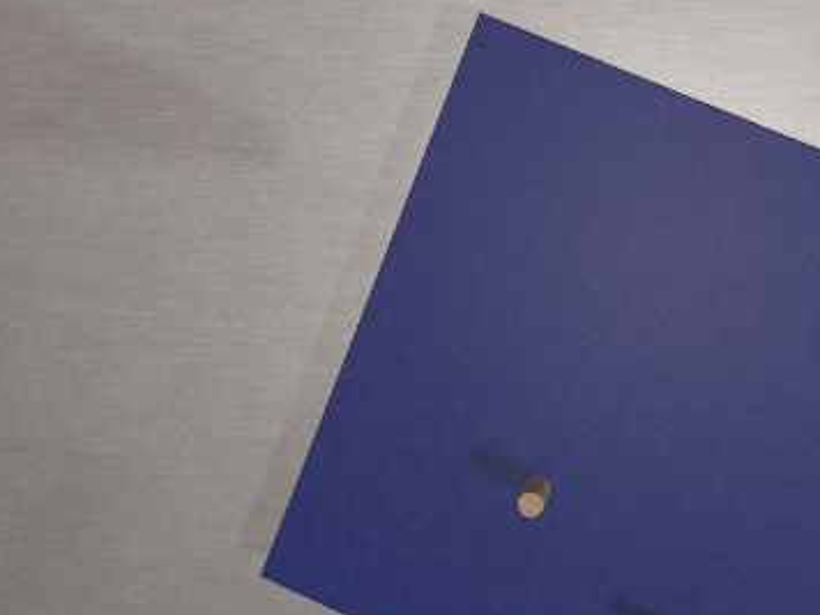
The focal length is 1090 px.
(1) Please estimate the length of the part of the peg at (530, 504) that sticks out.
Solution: 1.5 cm
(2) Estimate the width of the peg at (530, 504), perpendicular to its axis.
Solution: 0.6 cm
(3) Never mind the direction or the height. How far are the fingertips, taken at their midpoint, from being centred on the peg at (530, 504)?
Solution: 3.3 cm
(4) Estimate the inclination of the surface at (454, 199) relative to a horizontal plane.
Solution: 0°
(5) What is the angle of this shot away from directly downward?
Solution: 15°
